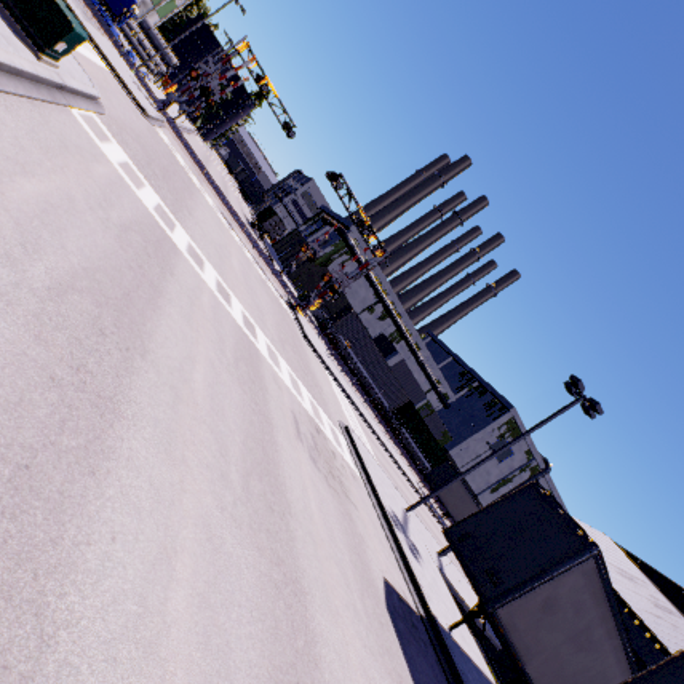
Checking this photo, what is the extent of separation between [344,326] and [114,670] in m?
48.4

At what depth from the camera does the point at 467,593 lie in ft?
85.0

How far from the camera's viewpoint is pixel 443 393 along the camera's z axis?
255 feet

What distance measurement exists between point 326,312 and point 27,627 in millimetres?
63209

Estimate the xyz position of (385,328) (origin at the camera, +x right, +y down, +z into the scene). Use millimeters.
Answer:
(6155, -1586, 71762)

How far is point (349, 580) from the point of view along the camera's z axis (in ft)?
31.2

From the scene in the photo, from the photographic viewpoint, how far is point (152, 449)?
586 cm

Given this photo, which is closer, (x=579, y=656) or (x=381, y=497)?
(x=579, y=656)

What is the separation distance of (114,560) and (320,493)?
318 inches

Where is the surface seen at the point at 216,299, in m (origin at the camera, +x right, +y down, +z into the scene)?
(-3.64, -1.16, 15.08)

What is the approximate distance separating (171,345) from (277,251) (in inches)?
2902

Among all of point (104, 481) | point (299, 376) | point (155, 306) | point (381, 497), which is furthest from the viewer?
point (299, 376)

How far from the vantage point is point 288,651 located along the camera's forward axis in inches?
223

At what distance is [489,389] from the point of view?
7383cm

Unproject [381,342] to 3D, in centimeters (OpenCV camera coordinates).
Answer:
(533, 40, 6959)

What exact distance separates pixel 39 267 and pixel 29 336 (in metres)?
1.50

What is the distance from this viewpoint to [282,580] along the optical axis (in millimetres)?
6755

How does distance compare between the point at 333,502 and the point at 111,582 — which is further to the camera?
the point at 333,502

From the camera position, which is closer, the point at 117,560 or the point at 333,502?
the point at 117,560

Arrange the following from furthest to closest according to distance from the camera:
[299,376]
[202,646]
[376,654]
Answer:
1. [299,376]
2. [376,654]
3. [202,646]

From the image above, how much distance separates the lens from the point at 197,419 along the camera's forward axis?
304 inches

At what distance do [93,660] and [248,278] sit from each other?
934 inches

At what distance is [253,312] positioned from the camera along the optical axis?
20.3 meters
